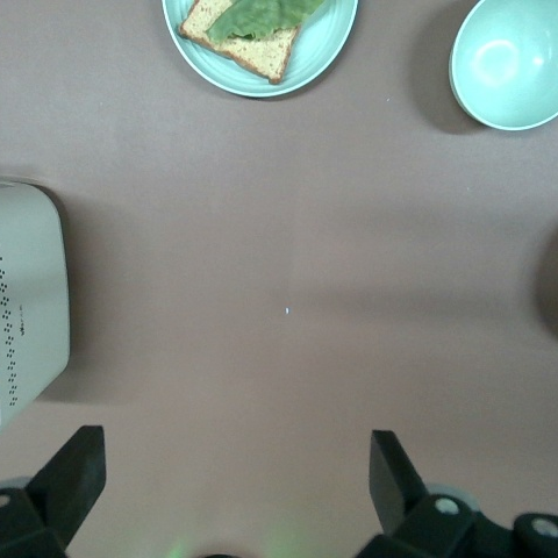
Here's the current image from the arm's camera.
For the gripper to line up with the blue plate located at column 323, row 34, what vertical move in the gripper's own frame is needed, in centimetres?
Answer:
29.6 cm up.
gripper pushed 20 cm where it points... still short of the blue plate located at column 323, row 34?
Answer:
Yes.
Do you need to move left to be aligned with the blue plate located at column 323, row 34?
Answer:
No.
